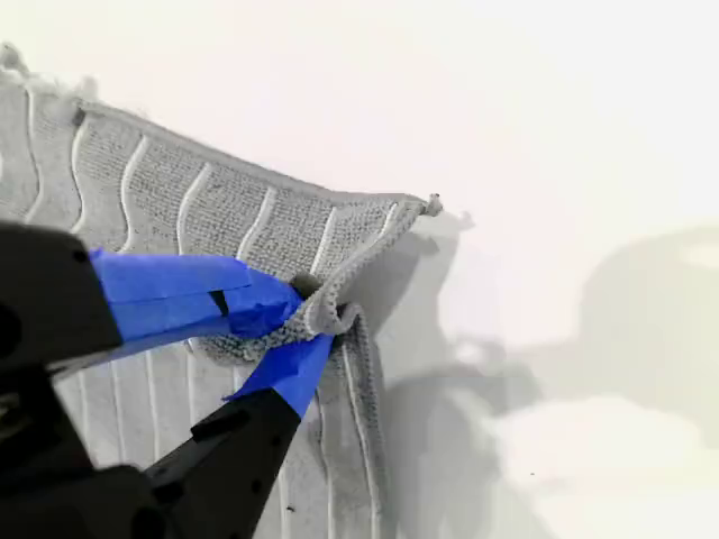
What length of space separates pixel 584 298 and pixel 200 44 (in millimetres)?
153

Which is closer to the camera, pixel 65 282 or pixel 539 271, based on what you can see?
pixel 65 282

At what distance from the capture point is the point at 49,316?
63mm

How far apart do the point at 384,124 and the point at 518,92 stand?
0.133 ft

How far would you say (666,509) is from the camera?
154mm

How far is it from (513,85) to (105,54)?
0.522ft

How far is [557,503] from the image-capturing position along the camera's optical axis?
0.169m

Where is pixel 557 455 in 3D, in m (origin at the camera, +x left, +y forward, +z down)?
(-0.063, 0.164, 0.060)

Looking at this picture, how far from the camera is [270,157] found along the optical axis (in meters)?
0.178

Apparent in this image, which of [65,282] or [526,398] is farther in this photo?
[526,398]

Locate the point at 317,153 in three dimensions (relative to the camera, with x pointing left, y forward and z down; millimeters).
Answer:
(16, 170, -39)

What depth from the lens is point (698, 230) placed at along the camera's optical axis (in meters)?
0.130

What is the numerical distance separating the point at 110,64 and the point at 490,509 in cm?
22.0

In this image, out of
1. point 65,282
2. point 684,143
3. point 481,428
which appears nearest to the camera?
point 65,282

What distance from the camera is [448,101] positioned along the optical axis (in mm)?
147

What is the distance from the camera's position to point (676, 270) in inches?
5.30

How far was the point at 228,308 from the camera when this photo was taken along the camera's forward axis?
0.322ft

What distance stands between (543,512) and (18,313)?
0.169m

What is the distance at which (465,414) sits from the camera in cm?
17.4

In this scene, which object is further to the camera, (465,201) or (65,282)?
(465,201)

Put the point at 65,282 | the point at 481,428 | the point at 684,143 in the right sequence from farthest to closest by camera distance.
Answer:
the point at 481,428 > the point at 684,143 > the point at 65,282

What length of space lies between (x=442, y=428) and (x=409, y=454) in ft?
0.059

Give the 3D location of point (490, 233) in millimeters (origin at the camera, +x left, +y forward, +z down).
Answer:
(-38, 153, -11)
